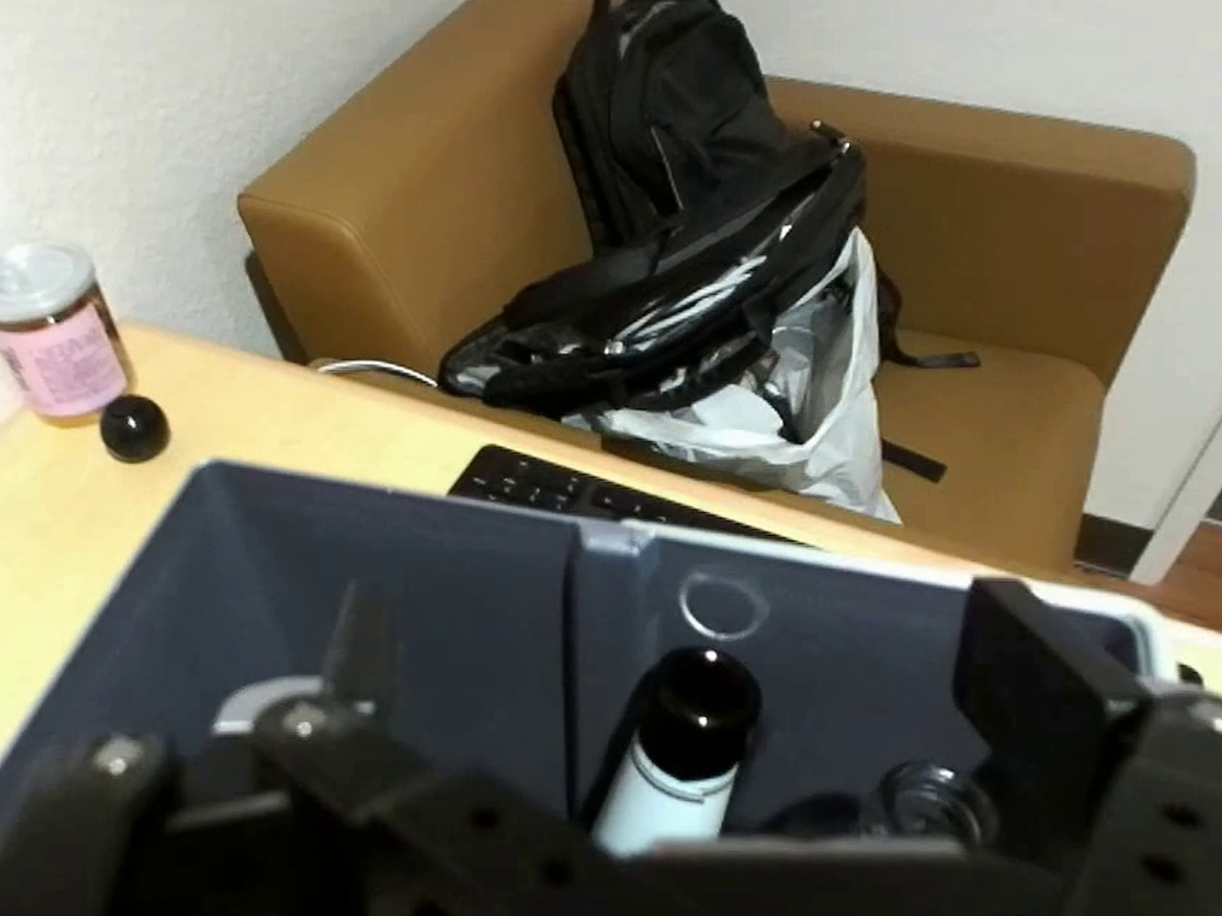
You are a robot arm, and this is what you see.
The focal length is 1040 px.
**Please work out how wide the jar is. (Unit: cm) No need to be exact.**
8 cm

**Say the depth of the table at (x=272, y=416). (Unit: cm) No need to be exact.**
79 cm

**I'd like the distance from the camera to the backpack. (Unit: cm) No need to be exact.**
101 cm

**How long is the jar at its longest point? (Unit: cm) No need to be exact.**
13 cm

**From the camera, how far is the black-topped container? (Unit: cm) No need to be exact.**
23 cm

**Estimate the distance from the camera to the armchair. (Unit: cm) No need to be exact.**
117 cm

**Quick one: the dark grey bin or the black ball, which is farther out from the camera?**
the black ball

